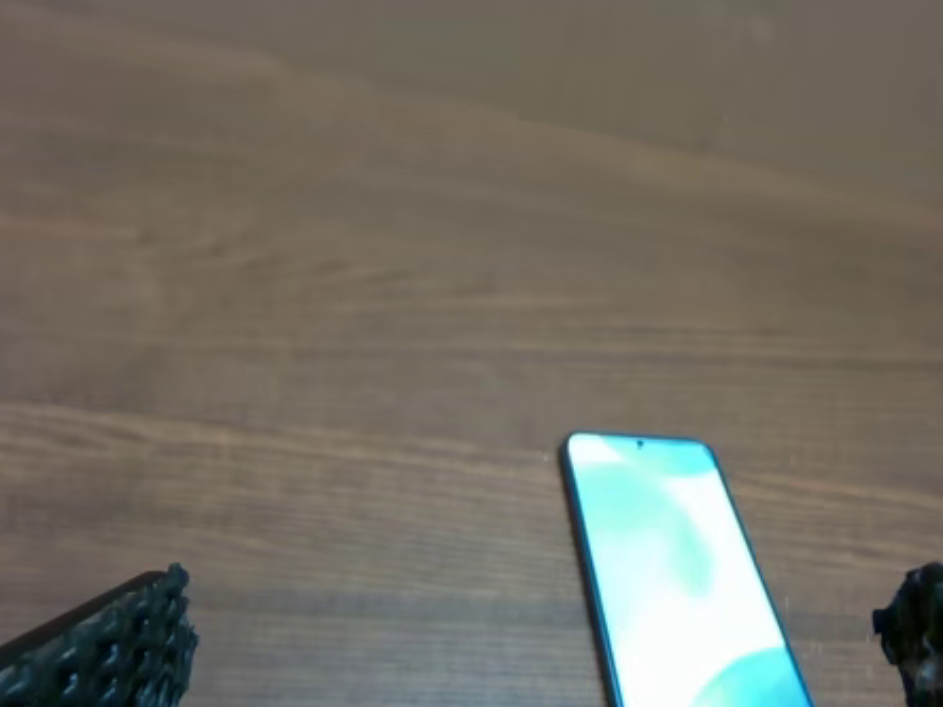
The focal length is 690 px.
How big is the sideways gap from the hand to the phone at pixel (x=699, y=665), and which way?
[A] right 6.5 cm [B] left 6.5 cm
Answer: A
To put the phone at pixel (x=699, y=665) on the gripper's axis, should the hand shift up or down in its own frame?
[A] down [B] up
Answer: A
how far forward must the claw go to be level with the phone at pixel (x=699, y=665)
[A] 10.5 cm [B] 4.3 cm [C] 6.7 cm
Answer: A
